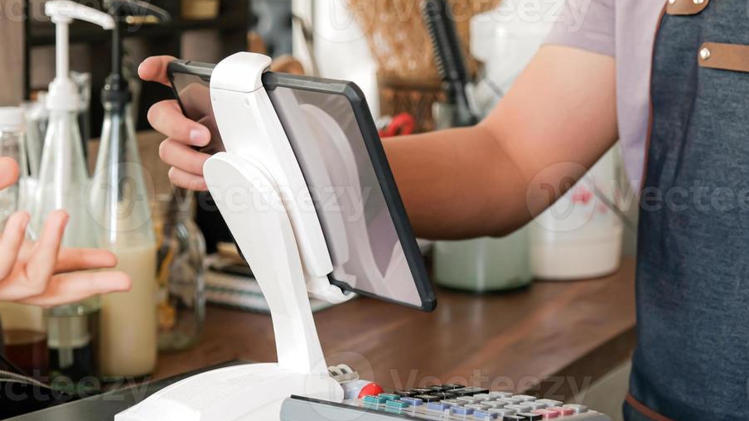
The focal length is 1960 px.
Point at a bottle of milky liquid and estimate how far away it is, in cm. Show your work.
Location: (126, 239)
Edge pixels: (117, 58), (133, 377)
Span in the image = sqrt((133 - 117)**2 + (377 - 58)**2) = 319 px
Physical span ~ 30.9 cm
Depth = focal length * physical span / span in the image = 1960 * 30.9 / 319 = 189.9 cm
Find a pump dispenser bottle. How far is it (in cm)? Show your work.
Location: (70, 198)
Edge pixels: (63, 1), (74, 381)
Span in the image = sqrt((74 - 63)**2 + (381 - 1)**2) = 380 px
Physical span ~ 36.3 cm
Depth = focal length * physical span / span in the image = 1960 * 36.3 / 380 = 187.2 cm
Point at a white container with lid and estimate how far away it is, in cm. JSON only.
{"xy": [579, 208], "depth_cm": 235.8}
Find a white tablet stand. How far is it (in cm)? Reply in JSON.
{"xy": [278, 275], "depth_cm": 142.9}
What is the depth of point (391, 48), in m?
2.793
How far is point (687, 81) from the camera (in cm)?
168.1
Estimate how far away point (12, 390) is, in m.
1.522
